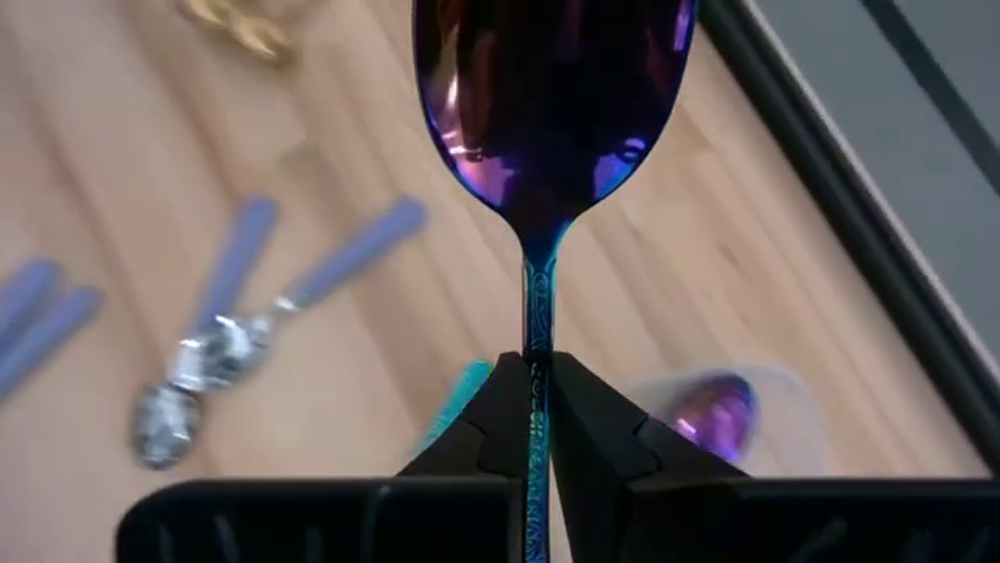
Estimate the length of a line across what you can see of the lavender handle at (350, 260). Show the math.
True span ≈ 9.2 cm
Opposite edges: (296, 303), (421, 205)
Span in the image = √((421 − 296)² + (303 − 205)²) = 159 px
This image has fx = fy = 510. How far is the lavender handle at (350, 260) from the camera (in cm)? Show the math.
Distance from the camera = focal length × true span / span in the image = 510 × 9.2 / 159 = 29.5 cm
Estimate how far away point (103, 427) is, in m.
0.282
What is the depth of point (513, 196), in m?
0.097
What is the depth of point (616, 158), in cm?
9.5
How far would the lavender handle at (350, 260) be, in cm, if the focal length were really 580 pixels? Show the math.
Distance from the camera = focal length × true span / span in the image = 580 × 9.2 / 159 = 33.6 cm
